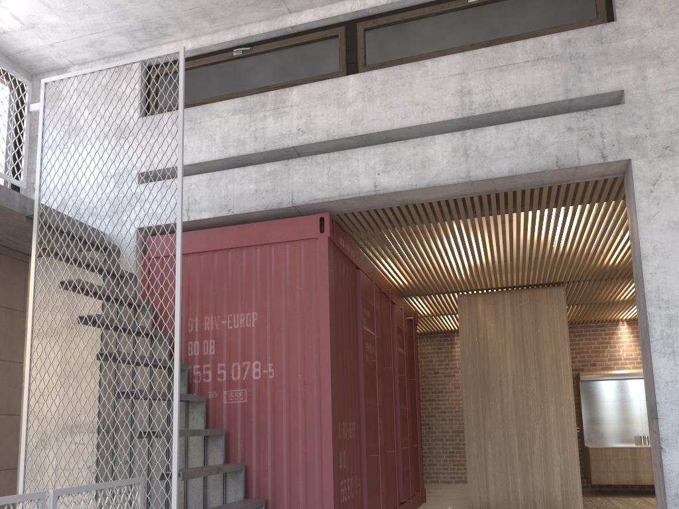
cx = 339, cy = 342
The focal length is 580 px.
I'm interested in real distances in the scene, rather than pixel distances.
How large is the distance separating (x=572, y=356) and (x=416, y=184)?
8124mm

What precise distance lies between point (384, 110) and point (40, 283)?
376 cm

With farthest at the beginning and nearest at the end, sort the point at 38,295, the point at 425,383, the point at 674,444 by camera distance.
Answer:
the point at 425,383 → the point at 38,295 → the point at 674,444

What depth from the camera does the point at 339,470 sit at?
507cm

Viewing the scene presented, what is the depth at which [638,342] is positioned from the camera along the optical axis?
447 inches

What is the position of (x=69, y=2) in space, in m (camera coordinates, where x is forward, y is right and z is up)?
(5.19, -2.41, 3.03)

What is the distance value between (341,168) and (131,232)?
214 cm

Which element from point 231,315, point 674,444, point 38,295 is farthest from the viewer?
point 38,295

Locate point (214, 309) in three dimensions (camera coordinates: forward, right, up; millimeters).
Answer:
(5353, -1151, 303)

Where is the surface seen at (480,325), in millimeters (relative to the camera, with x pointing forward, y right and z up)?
(8364, 2027, 235)

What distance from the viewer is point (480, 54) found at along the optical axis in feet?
15.8

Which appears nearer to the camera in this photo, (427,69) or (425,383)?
(427,69)

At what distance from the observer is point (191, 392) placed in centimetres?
530

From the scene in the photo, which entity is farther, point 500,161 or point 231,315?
point 231,315

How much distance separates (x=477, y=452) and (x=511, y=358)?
1.40 m

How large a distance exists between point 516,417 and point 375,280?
9.69ft

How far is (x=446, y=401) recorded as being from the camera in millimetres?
12277

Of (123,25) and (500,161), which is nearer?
(500,161)

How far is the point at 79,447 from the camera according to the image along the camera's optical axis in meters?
5.43

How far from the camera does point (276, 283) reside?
520 centimetres

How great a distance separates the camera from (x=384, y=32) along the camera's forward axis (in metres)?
5.20

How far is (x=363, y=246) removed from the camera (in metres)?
6.38

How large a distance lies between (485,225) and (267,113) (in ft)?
8.70
